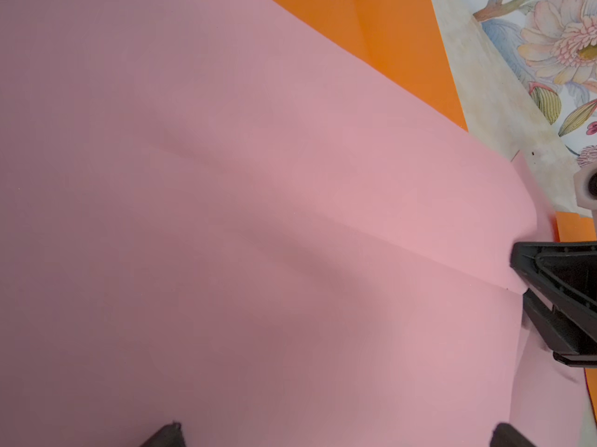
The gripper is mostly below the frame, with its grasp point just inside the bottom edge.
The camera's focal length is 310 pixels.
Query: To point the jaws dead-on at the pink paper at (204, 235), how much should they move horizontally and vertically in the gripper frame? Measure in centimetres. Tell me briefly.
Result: Go 5.0 centimeters left and 4.5 centimeters up.
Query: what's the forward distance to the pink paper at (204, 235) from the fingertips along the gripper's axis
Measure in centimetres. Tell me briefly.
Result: 4.7 centimeters or so.
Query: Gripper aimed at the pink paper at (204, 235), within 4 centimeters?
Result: no
